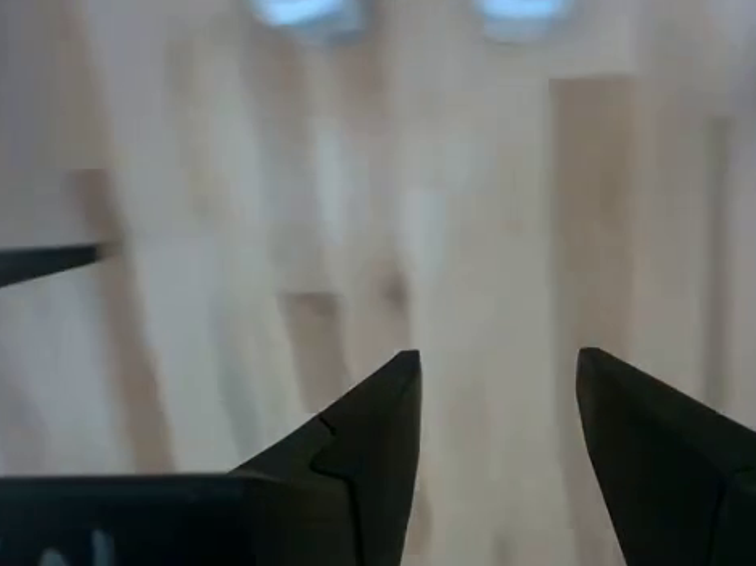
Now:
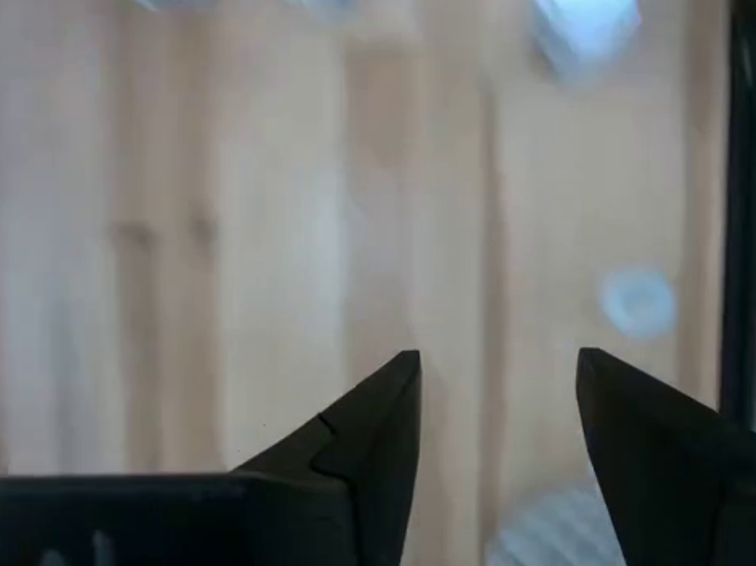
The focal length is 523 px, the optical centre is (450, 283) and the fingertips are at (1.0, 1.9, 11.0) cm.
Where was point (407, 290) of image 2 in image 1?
[624, 353]
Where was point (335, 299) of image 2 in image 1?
[545, 366]
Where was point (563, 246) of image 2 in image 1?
out of view
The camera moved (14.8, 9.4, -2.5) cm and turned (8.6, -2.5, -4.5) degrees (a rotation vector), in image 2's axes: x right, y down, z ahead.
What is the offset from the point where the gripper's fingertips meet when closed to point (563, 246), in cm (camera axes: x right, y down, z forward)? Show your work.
Match in image 1: out of view, so can't triangulate
Depth ≈ 31.6 cm
Right of the camera = (x − centre x) × depth ÷ focal length = (563 − 450) × 31.6 ÷ 523 = 6.8 cm
Down from the camera = (y − centre y) × depth ÷ focal length = (246 − 283) × 31.6 ÷ 523 = -2.2 cm
From the fingertips = (right, down, depth) − fingertips = (6.8, -2.2, 31.6) − (1.0, 1.9, 11.0) = (5.8, -4.1, 20.6) cm
Would the fingertips close on that exact spot? no
